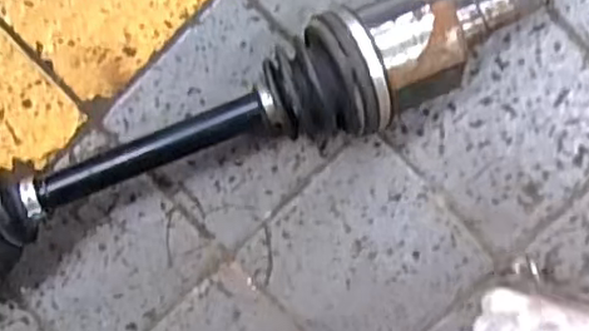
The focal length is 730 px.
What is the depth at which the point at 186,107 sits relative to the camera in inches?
22.64

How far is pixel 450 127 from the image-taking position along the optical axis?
0.584m

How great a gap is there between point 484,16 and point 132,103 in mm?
269

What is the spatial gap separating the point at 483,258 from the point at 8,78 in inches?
15.85

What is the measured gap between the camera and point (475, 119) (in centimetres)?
58.5

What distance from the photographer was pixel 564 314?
0.515 meters

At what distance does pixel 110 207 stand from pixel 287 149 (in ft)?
0.491

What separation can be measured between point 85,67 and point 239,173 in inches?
5.86

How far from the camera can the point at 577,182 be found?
592 mm

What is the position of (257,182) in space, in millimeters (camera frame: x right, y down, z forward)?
(-30, 14, 581)

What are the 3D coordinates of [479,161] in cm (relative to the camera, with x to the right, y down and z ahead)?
(14.2, -0.3, 58.7)

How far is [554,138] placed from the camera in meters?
0.588

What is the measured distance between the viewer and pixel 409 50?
49.9 cm

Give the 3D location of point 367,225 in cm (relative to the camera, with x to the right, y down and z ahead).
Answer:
(5.7, 4.7, 58.7)

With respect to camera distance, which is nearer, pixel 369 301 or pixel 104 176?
pixel 104 176

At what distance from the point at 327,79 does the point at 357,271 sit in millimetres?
173

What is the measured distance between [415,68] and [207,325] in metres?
0.261

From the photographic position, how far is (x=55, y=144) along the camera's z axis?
22.59 inches

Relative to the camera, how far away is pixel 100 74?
57.0 centimetres

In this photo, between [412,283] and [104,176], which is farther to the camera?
[412,283]
